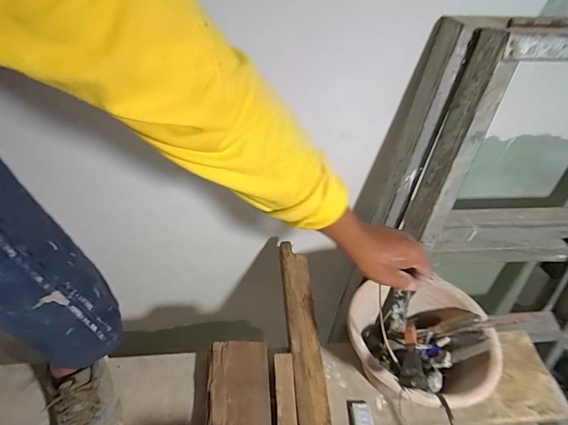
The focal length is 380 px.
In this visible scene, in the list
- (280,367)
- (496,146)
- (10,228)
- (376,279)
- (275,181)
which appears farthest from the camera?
(496,146)

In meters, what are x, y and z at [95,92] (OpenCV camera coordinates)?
(-0.107, -0.068, 0.212)

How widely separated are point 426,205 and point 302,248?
1.314ft

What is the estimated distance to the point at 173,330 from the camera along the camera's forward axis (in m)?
1.33

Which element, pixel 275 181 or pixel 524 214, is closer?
pixel 275 181

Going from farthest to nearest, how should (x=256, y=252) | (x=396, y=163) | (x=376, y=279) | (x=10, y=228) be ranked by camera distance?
(x=256, y=252) → (x=396, y=163) → (x=376, y=279) → (x=10, y=228)

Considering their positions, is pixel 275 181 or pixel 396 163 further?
pixel 396 163

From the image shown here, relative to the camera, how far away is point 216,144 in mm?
287

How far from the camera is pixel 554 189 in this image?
1.02m

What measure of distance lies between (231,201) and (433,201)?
48.0 centimetres

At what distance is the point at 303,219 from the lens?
0.41 meters

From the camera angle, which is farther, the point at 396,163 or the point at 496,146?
the point at 496,146

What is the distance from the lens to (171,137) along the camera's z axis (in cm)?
26.8

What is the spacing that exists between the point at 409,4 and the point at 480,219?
44.4cm

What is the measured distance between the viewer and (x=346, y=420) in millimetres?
723

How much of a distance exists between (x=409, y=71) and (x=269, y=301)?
88.4 centimetres

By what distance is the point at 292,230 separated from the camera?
1020 millimetres

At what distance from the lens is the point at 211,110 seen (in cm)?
25.4

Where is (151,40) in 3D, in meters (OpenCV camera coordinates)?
(-0.073, -0.094, 0.206)

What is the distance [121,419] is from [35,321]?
0.29m

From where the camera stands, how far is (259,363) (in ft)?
2.40

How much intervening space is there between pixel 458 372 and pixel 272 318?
73.8cm

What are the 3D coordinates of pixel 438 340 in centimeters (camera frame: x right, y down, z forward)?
(28.2, 23.8, 71.5)
